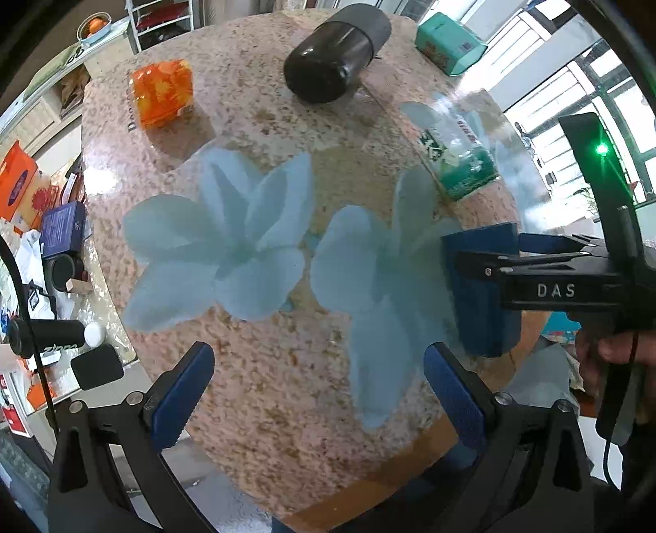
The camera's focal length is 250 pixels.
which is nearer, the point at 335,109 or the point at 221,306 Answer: The point at 221,306.
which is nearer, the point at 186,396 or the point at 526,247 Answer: The point at 186,396.
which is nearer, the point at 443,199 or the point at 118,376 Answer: The point at 443,199.
